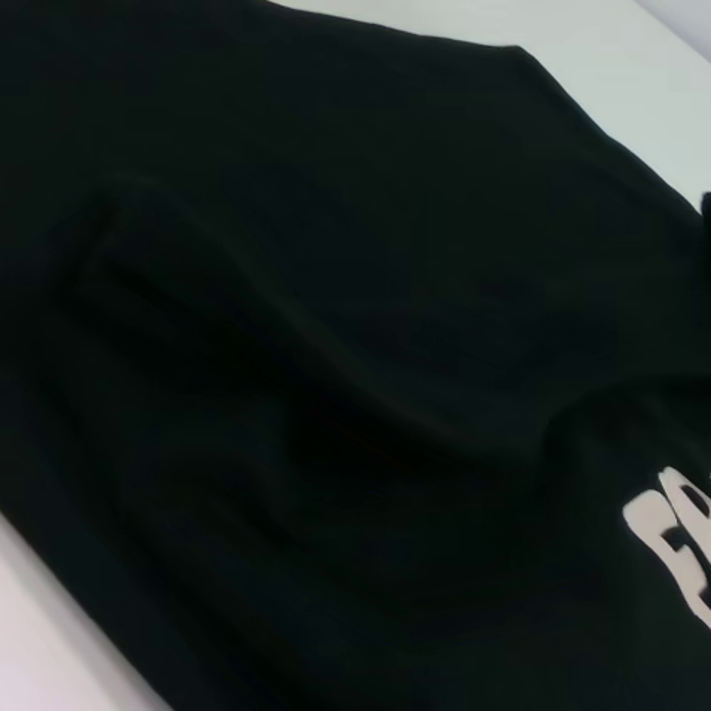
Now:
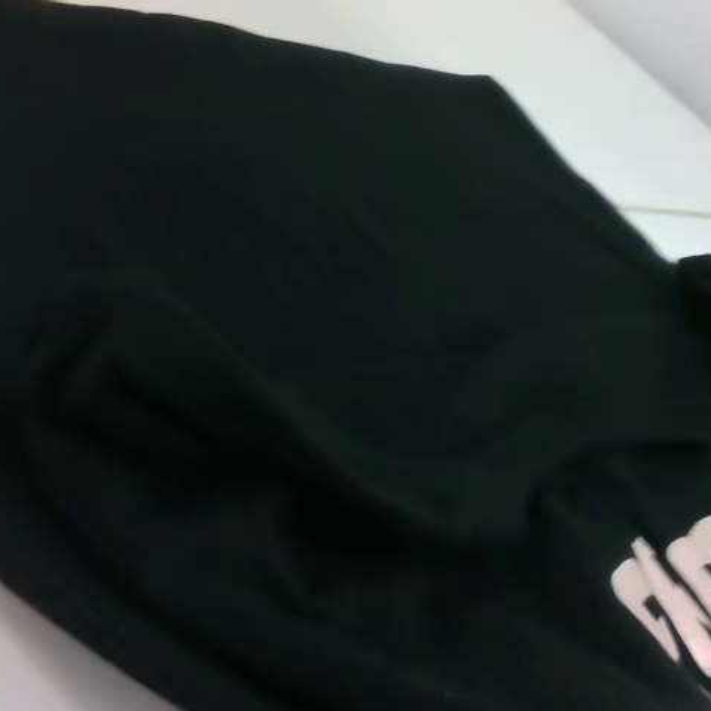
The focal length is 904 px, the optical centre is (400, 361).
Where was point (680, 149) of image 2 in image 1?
out of view
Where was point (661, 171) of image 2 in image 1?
out of view
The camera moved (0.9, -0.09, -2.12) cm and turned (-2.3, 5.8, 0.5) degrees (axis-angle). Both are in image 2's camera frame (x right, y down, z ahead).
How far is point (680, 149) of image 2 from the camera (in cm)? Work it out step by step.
Same point in image 1: out of view, so can't triangulate
Depth ≈ 83.0 cm
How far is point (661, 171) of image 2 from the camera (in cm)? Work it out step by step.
Same point in image 1: out of view, so can't triangulate
Depth ≈ 74.7 cm
